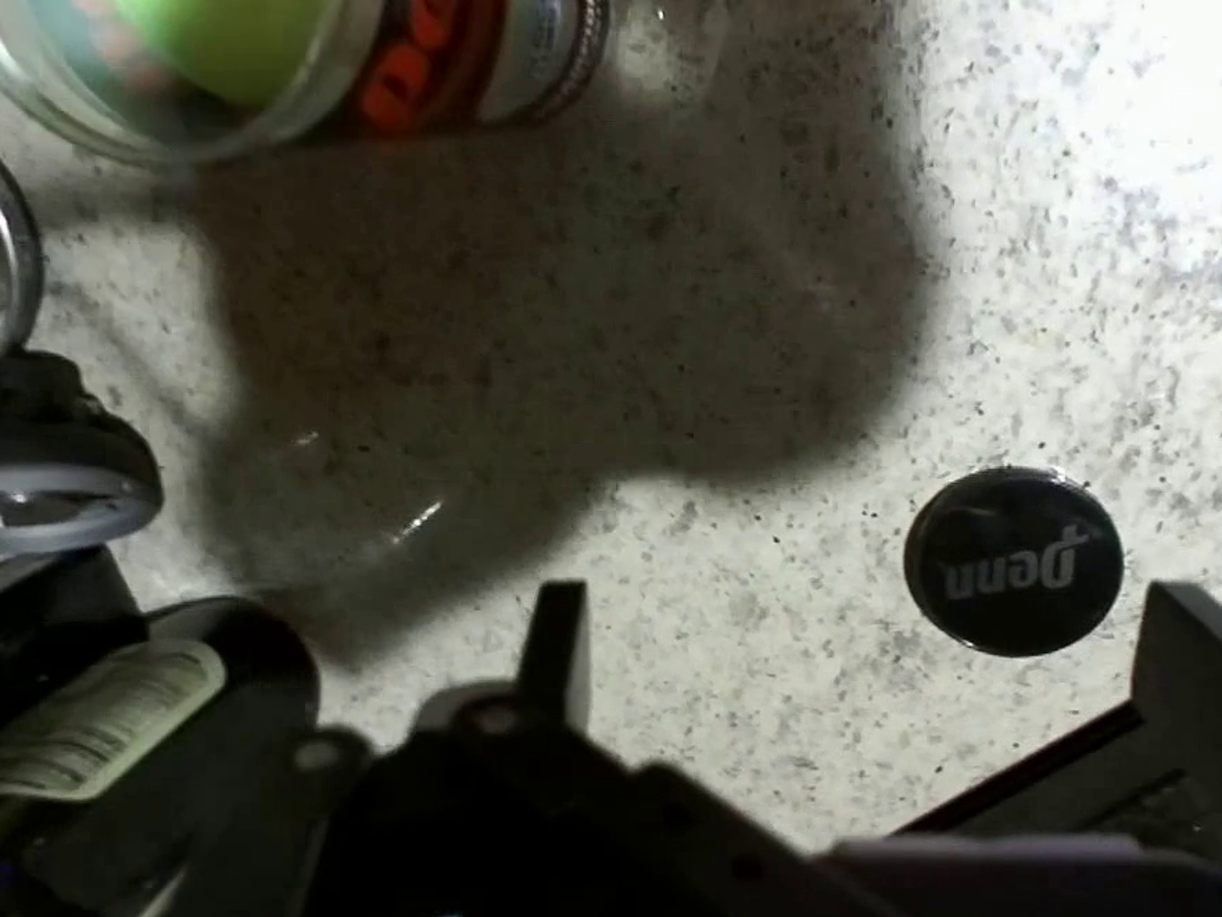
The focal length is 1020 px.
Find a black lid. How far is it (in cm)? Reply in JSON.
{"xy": [1014, 562], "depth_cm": 38.6}
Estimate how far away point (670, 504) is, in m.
0.414
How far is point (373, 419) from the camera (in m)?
0.428
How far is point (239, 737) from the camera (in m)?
0.426
